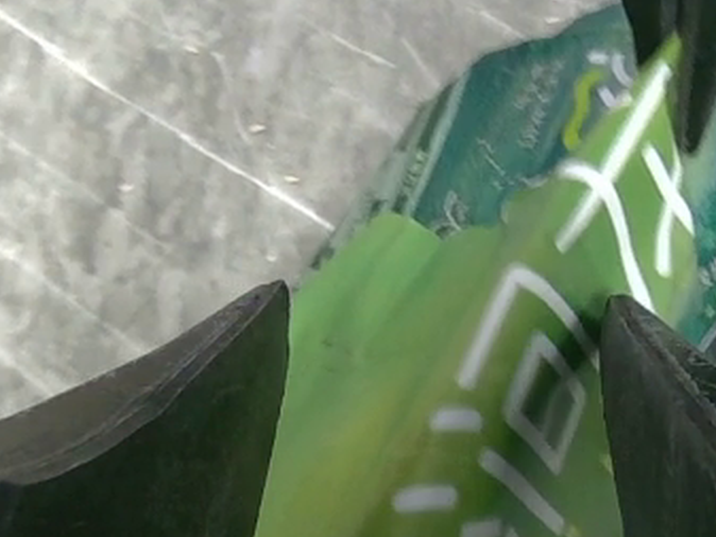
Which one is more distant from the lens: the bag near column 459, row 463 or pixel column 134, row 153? Pixel column 134, row 153 is farther.
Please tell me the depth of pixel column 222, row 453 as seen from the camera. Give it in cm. 11.8 cm from the camera.
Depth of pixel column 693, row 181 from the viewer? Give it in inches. 6.9 in from the camera.
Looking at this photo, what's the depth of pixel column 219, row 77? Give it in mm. 356 mm, roughly.
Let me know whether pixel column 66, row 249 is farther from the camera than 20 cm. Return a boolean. true
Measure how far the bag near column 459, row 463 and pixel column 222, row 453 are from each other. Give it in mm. Estimated: 36 mm.
